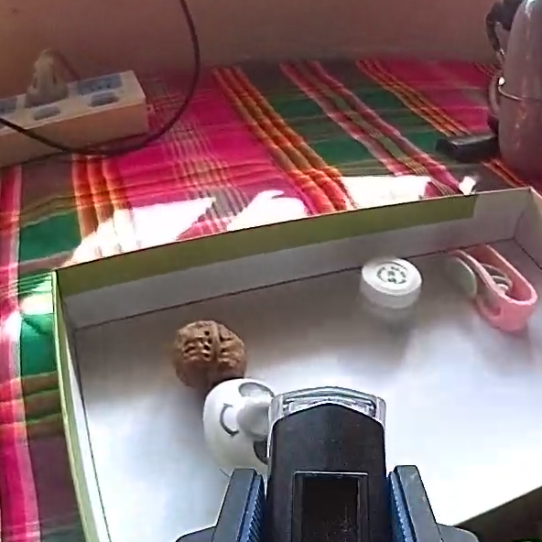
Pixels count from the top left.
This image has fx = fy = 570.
Prompt: Say how far the white round gadget near (391, 286) is from the power strip near (105, 108).
Response: 24.6 cm

Prompt: Given the white round gadget near (391, 286) and the power strip, return the one closer to the camera.
Response: the white round gadget

Prompt: How broad is the white round gadget near (391, 286)?
Response: 2.6 cm

